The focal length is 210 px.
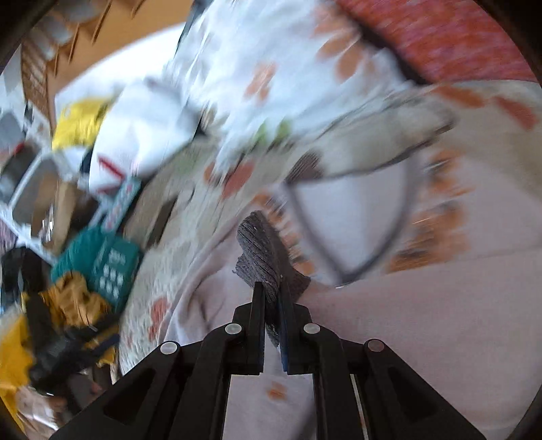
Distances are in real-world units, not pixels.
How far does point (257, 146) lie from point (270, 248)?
1.033ft

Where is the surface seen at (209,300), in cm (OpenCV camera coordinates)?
(-8.3, 9.6, 27.7)

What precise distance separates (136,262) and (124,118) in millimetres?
459

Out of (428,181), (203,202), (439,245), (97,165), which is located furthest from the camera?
(97,165)

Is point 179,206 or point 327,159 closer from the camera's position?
point 327,159

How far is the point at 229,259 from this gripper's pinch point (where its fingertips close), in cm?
18.2

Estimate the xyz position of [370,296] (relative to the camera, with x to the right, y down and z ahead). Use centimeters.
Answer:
(8.7, 5.4, 15.5)

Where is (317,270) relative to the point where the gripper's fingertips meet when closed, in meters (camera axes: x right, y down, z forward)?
(0.049, 0.003, 0.076)

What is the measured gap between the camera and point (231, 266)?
0.29 meters

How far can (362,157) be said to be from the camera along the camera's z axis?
0.787ft

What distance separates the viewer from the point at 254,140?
0.38 meters

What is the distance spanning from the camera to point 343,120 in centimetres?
28.8

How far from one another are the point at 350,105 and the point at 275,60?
145 millimetres

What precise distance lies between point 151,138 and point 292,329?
2.255 ft

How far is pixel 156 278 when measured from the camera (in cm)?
39.8

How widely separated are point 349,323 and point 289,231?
5.41 inches

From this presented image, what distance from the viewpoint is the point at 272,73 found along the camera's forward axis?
0.28 metres

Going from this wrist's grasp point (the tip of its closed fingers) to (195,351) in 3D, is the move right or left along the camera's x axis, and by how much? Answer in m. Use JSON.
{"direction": "left", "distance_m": 0.029}

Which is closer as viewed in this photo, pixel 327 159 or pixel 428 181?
pixel 428 181

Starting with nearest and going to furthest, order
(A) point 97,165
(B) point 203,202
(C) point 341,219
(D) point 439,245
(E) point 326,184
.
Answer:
(D) point 439,245, (C) point 341,219, (E) point 326,184, (B) point 203,202, (A) point 97,165

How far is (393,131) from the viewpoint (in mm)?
222

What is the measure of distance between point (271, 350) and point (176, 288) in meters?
0.23

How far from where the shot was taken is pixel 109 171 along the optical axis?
1.745 feet

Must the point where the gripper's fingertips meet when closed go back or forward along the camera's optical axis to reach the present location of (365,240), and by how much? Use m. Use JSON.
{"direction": "forward", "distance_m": 0.057}

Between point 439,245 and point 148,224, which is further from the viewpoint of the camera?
point 148,224

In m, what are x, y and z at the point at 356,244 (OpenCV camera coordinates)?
(0.087, 0.012, 0.191)

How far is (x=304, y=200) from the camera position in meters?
0.27
